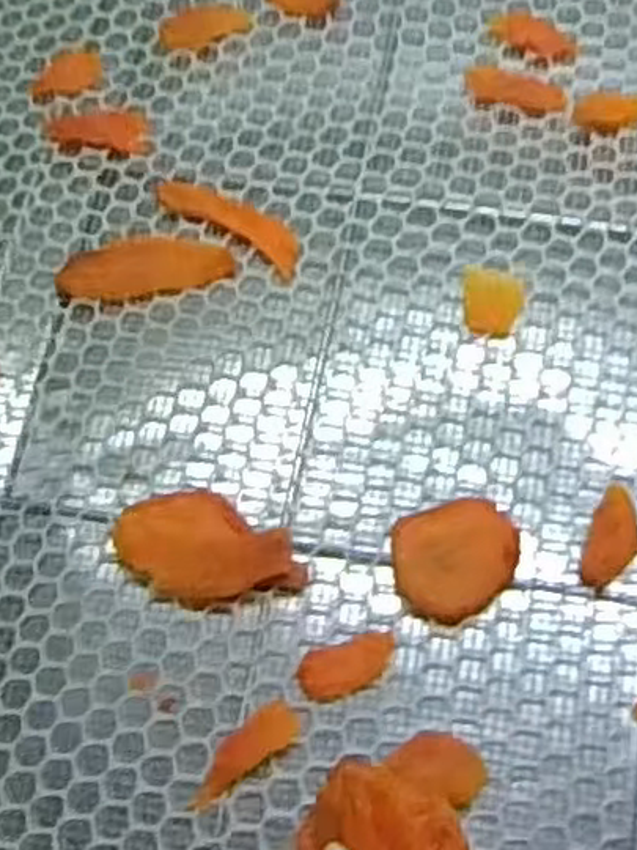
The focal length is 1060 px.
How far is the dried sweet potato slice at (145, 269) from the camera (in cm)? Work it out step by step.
Opposite edges: (54, 282), (229, 250)
Physical size: about 12.4 cm
Apparent size = sqrt((229 - 54)^2 + (282 - 250)^2) = 178 px
Distance = focal length * physical size / apparent size = 1060 * 12.4 / 178 = 73.8 cm
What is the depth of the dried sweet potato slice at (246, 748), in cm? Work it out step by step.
Opposite edges: (192, 805), (300, 727)
Physical size: about 7.7 cm
Apparent size = sqrt((300 - 192)^2 + (805 - 727)^2) = 133 px
Distance = focal length * physical size / apparent size = 1060 * 7.7 / 133 = 61.4 cm
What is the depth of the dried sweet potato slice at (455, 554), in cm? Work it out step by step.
Opposite edges: (390, 556), (519, 556)
Physical size: about 7.9 cm
Apparent size = 519 - 390 = 129 px
Distance = focal length * physical size / apparent size = 1060 * 7.9 / 129 = 64.9 cm
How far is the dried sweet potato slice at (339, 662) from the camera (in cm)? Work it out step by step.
Opposite edges: (296, 678), (396, 646)
Physical size: about 6.2 cm
Apparent size = sqrt((396 - 296)^2 + (678 - 646)^2) = 105 px
Distance = focal length * physical size / apparent size = 1060 * 6.2 / 105 = 62.6 cm
